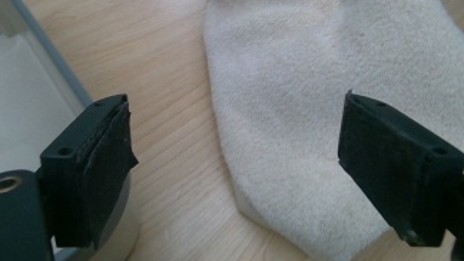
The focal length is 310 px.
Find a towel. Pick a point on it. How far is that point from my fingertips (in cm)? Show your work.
Where the fingertips would meet: at (230, 116), depth ≈ 11.4 cm
Towel: at (328, 22), depth ≈ 20.0 cm
Forward = object depth - fingertip depth = 20.0 - 11.4 = 8.6 cm
Right of the fingertips ≈ 7.1 cm
Down from the fingertips ≈ -5.5 cm
Distance = sqrt(forward^2 + right^2 + down^2) = sqrt(8.6^2 + 7.1^2 + (-5.5)^2) = 12.4 cm
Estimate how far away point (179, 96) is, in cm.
25.8
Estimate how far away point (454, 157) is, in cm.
6.5
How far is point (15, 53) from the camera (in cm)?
28.6
